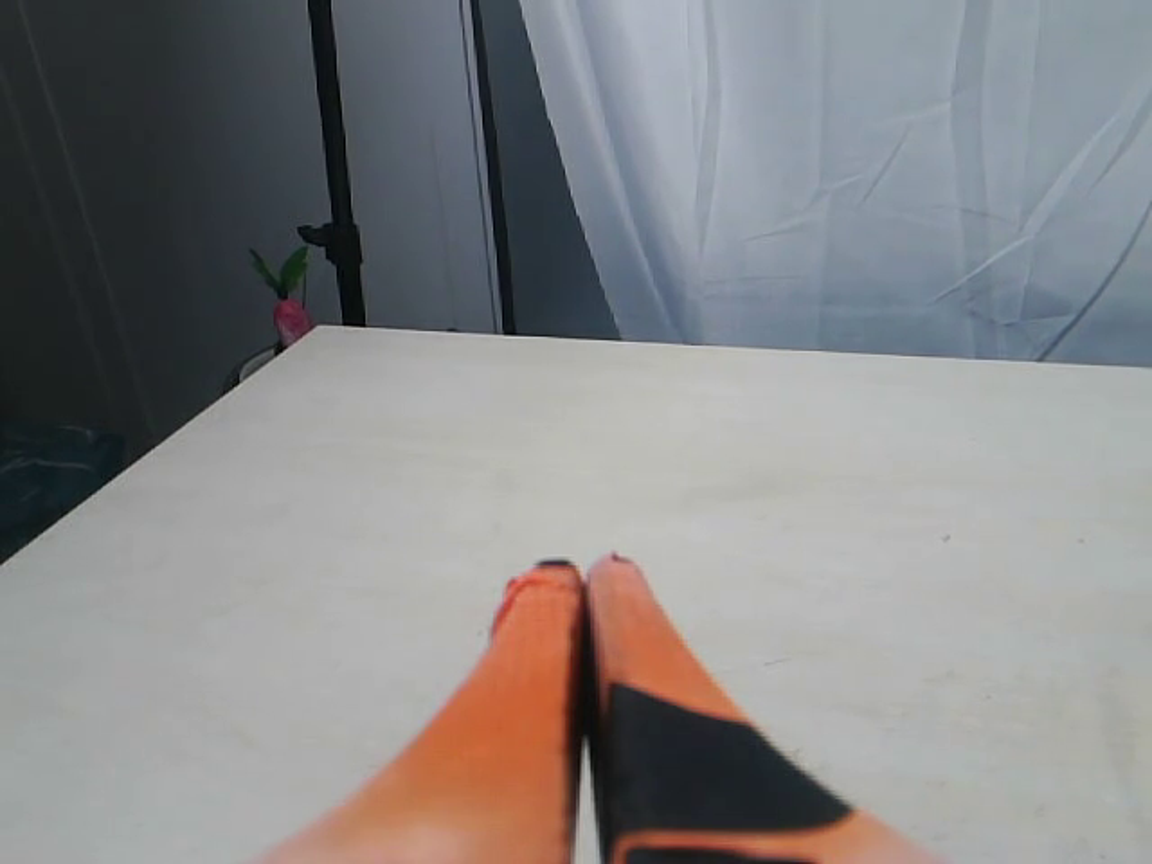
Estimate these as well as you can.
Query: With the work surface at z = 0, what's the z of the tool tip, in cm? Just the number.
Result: 20.1
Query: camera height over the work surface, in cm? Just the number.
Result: 28.3
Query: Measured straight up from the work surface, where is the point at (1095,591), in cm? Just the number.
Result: 0.0
